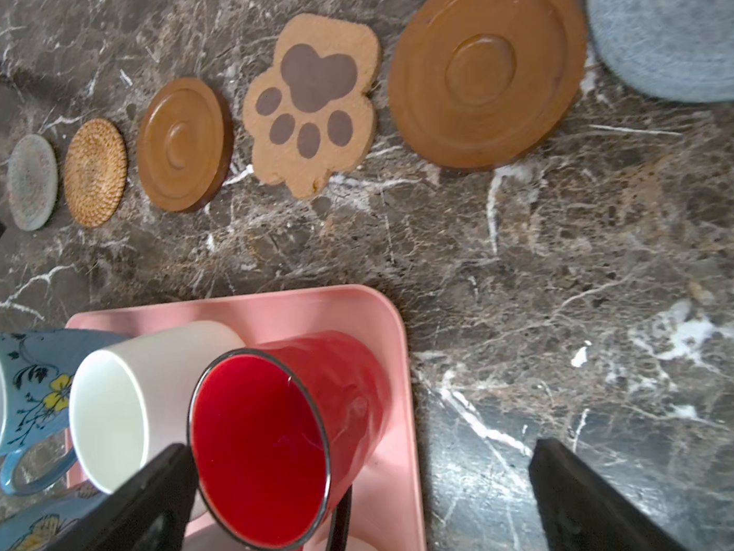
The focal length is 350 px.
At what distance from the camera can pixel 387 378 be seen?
0.230 metres

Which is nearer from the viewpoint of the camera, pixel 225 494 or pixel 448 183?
pixel 225 494

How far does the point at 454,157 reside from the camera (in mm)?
207

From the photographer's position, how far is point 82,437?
0.755ft

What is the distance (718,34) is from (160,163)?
0.385m

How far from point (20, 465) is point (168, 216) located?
38.0cm

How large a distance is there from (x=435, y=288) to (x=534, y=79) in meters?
0.124

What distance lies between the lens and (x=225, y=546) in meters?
0.252

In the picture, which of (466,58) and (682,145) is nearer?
(682,145)

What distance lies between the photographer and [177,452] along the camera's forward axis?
0.088 m

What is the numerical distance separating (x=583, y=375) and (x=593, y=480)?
13.2 centimetres

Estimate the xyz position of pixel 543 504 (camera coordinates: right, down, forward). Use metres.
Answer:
(0.044, 0.054, 0.091)

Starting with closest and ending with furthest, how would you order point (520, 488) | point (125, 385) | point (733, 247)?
point (733, 247) → point (520, 488) → point (125, 385)

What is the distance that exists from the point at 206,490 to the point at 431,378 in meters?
0.137

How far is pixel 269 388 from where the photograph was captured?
9.26 inches

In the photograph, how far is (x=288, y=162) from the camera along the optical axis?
0.852ft

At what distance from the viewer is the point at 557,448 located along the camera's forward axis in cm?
8.8

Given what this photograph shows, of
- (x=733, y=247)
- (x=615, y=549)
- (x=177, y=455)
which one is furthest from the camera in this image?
(x=733, y=247)

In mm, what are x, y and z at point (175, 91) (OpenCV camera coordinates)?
(-169, -153, 303)

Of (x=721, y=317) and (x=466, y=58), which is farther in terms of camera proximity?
(x=466, y=58)

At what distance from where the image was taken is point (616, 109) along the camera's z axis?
18.3cm

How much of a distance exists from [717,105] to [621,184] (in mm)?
50

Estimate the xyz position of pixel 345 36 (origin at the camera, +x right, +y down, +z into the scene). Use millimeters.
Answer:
(-15, -157, 240)
